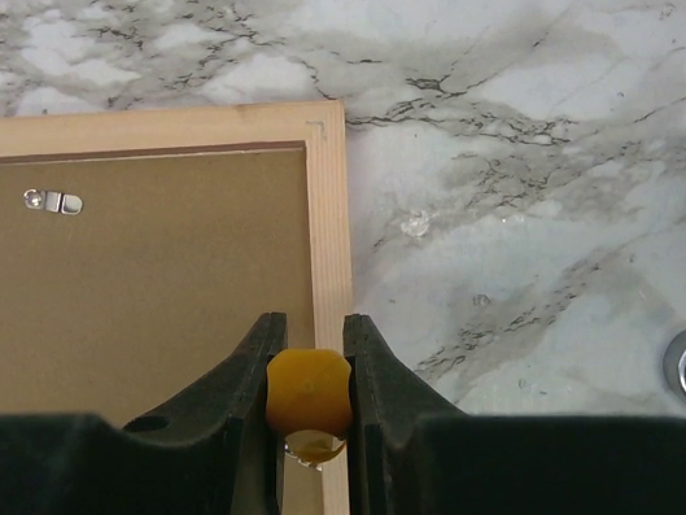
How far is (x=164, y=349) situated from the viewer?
204 millimetres

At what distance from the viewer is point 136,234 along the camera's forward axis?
203mm

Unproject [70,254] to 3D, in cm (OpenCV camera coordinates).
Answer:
(-11.0, -0.1, 20.3)

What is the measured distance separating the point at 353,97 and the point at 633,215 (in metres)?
0.127

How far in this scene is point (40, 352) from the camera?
20.4 centimetres

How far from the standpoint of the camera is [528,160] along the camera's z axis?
211 mm

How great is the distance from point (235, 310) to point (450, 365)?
0.092m

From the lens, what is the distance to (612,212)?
0.212 metres

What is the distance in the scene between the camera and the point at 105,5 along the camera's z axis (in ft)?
0.688

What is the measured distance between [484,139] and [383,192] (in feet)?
0.155

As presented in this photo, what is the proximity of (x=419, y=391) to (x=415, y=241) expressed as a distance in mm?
131

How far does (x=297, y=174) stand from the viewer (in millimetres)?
203

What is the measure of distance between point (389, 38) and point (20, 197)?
0.164m

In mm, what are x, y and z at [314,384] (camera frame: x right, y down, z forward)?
(-5, 23, 94)

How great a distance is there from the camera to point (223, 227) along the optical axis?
8.00 inches

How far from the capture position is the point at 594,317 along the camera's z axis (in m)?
0.213

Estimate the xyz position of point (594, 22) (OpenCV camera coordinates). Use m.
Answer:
(0.104, -0.097, 0.210)

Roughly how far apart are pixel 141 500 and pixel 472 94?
20.9 centimetres
